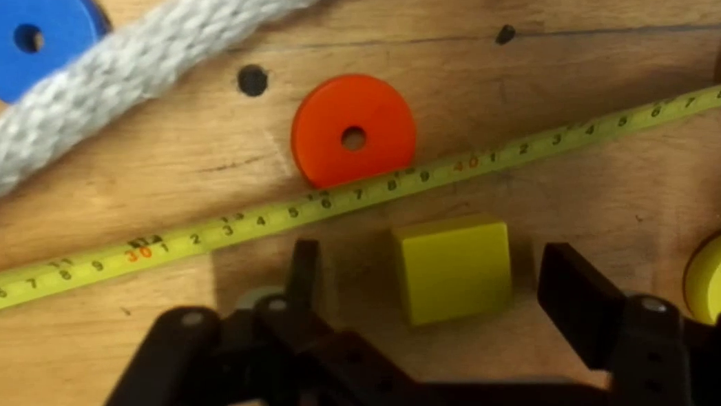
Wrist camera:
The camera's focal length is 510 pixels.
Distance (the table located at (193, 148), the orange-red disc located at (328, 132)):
43 millimeters
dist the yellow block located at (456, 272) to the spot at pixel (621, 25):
91 millimeters
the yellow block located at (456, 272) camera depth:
149 millimeters
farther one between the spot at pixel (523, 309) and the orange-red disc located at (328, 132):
the spot at pixel (523, 309)
